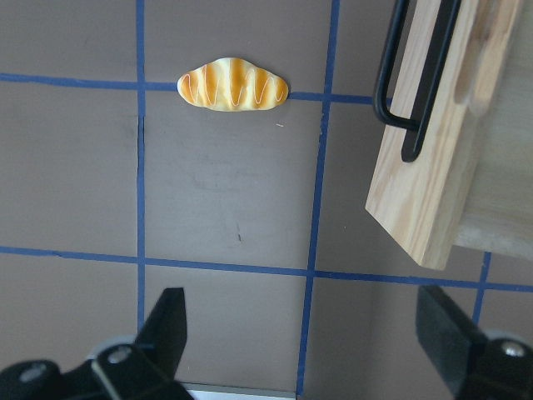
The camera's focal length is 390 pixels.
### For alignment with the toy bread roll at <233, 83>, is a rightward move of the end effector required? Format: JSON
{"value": false}

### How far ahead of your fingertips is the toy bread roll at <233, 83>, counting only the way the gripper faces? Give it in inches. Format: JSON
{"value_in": 12.3}

